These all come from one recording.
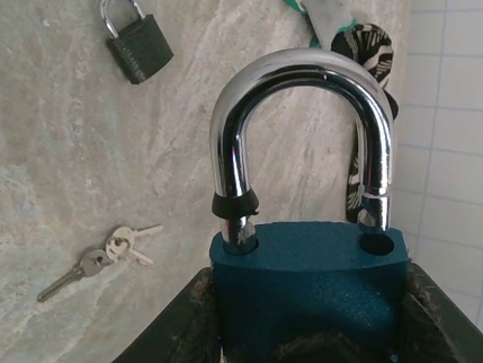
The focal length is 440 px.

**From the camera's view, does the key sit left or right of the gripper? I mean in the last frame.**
Left

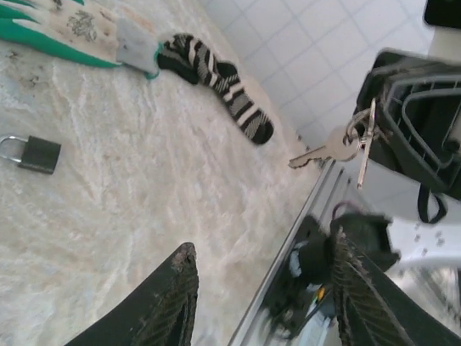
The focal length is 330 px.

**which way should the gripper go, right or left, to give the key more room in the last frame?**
Left

